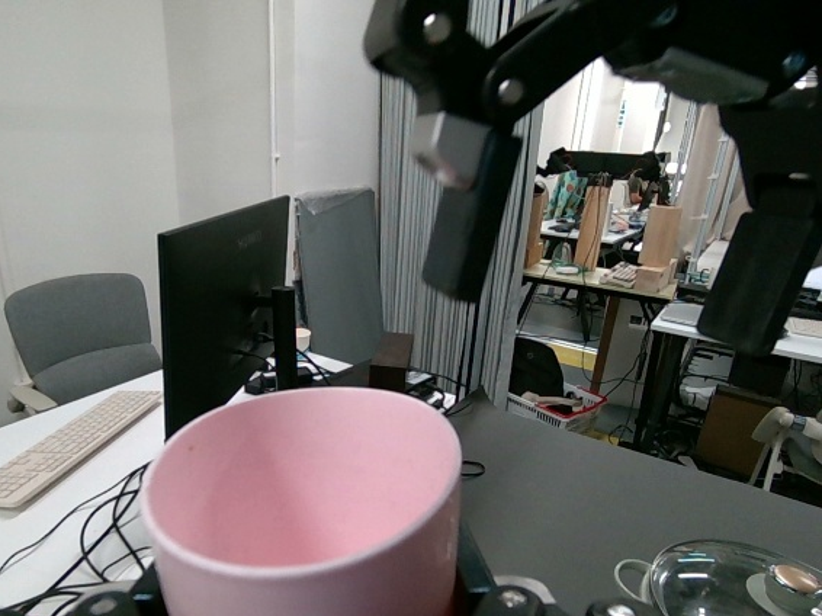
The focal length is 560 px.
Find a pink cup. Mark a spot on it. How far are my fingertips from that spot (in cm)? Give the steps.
Where the fingertips would meet: pixel (326, 567), depth ≈ 16.4 cm
Pink cup: pixel (301, 507), depth ≈ 15.6 cm
Ahead = object depth - fingertip depth = 15.6 - 16.4 = -0.8 cm
Right of the fingertips ≈ -0.6 cm
Down from the fingertips ≈ -2.0 cm
Total distance = √(ahead² + right² + down²) = √((-0.8)² + (-0.6)² + (-2.0)²) = 2.2 cm
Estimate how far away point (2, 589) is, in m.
0.754
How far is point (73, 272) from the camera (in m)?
2.319
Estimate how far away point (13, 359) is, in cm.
220.8
